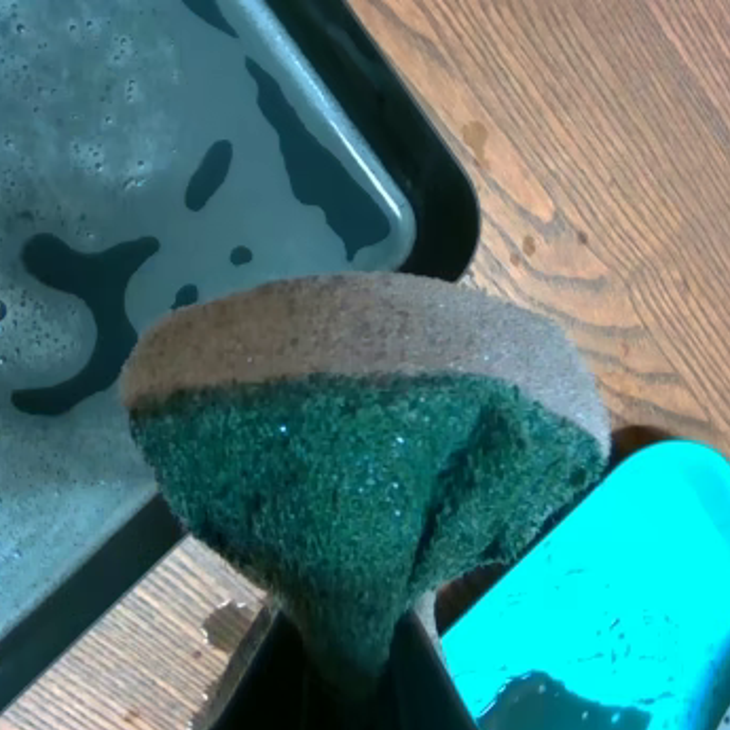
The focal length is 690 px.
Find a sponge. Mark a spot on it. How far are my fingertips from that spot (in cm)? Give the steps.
Where the fingertips would meet: at (335, 626), depth ≈ 9.5 cm
Sponge: at (371, 420), depth ≈ 7.1 cm
Forward = object depth - fingertip depth = 7.1 - 9.5 = -2.4 cm
Right of the fingertips ≈ 0.4 cm
Down from the fingertips ≈ -3.0 cm
Total distance = √(forward² + right² + down²) = √((-2.4)² + 0.4² + (-3.0)²) = 3.9 cm
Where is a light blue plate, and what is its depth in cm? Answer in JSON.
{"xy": [606, 652], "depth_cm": 32.1}
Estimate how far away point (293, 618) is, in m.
0.078
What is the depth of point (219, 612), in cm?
25.8
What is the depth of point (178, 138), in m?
0.223
